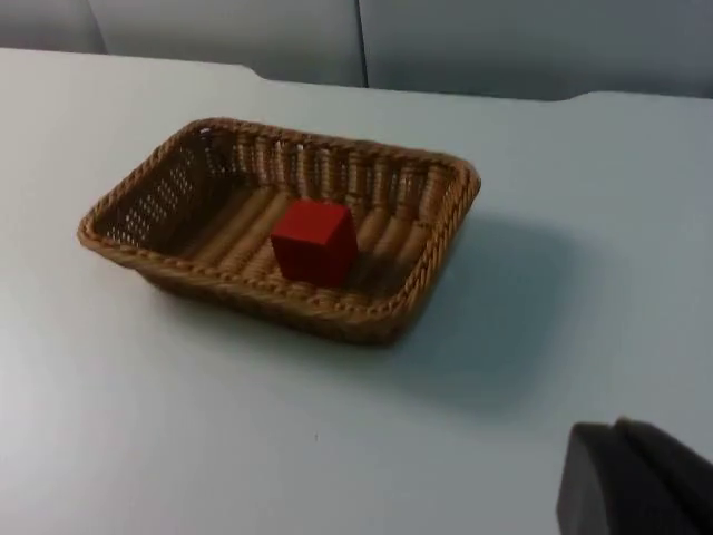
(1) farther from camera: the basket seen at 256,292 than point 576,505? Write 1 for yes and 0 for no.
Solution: 1
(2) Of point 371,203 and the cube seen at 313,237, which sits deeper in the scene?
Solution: point 371,203
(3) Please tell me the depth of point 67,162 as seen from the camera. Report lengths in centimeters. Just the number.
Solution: 75.4
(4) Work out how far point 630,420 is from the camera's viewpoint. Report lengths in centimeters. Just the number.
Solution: 45.5
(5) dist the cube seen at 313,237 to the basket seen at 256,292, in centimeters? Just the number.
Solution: 6.8
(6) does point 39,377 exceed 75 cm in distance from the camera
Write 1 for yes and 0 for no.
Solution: 0
